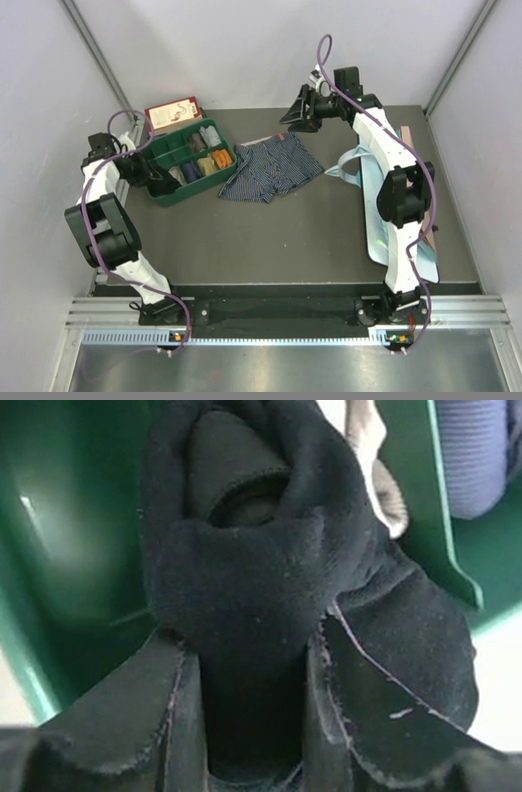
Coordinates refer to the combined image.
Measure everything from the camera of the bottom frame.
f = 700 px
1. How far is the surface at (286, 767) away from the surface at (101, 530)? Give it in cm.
12.7 centimeters
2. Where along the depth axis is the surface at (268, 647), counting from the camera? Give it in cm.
10.8 centimeters
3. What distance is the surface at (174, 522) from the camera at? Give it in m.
0.111 meters
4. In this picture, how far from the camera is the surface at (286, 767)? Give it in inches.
4.7 inches
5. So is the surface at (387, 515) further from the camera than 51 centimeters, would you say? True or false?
false
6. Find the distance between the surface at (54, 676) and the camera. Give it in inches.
7.0 inches
